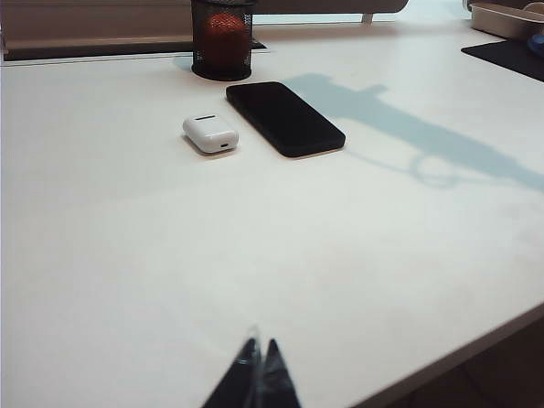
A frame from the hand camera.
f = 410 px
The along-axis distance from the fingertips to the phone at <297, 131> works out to 0.358 m.
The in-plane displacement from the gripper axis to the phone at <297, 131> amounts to 0.003 m right and 0.083 m down.
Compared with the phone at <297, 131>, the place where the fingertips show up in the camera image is lower.
